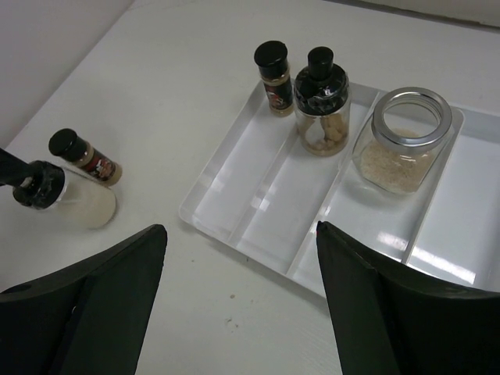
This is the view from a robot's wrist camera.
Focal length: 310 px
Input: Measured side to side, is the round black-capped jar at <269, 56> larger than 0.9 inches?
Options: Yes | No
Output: Yes
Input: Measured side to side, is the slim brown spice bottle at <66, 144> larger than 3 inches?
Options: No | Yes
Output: No
